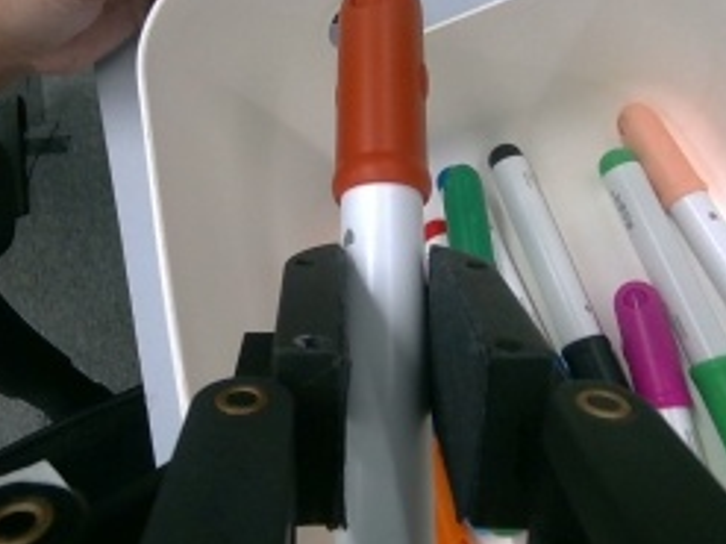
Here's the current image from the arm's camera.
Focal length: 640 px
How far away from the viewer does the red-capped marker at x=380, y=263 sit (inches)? 4.0in
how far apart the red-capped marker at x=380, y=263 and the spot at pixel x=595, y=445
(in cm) 4.6cm
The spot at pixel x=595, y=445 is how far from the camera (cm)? 6.4cm
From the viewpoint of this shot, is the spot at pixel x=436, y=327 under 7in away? yep
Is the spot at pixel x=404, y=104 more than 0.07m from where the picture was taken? yep
